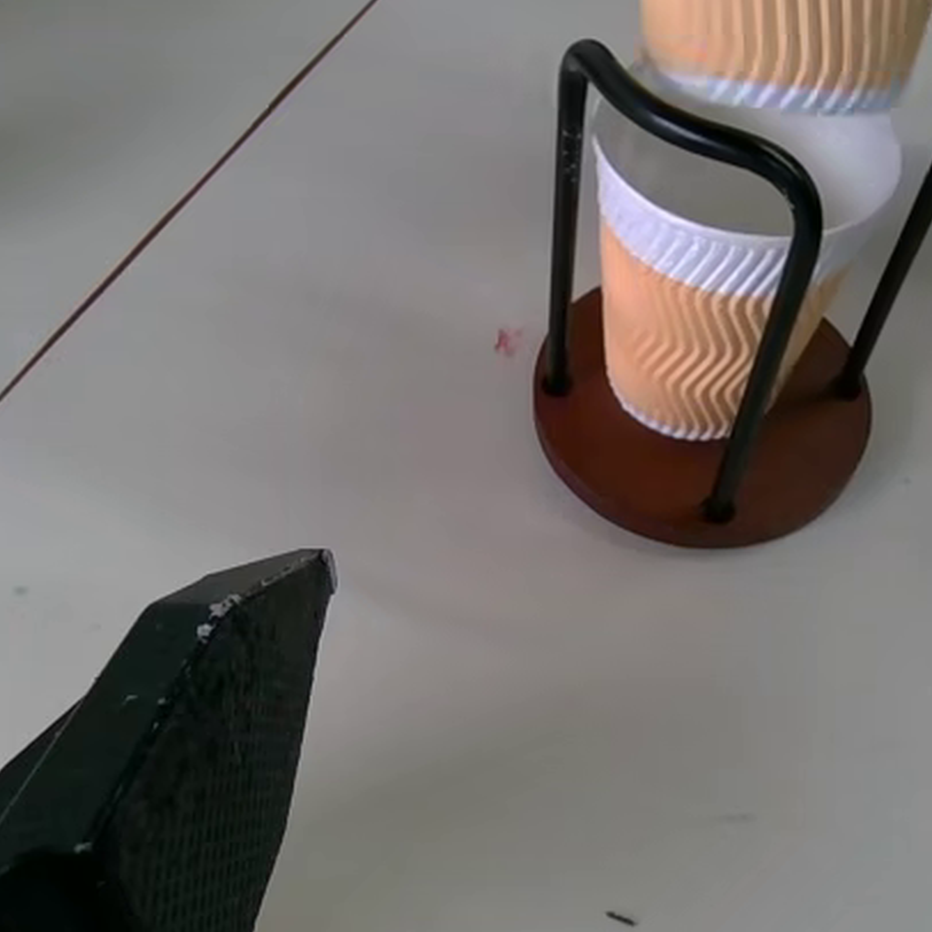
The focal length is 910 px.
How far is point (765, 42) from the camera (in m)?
0.168
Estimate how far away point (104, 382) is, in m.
0.282
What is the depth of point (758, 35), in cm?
16.8
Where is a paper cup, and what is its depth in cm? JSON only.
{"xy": [777, 35], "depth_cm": 16.8}
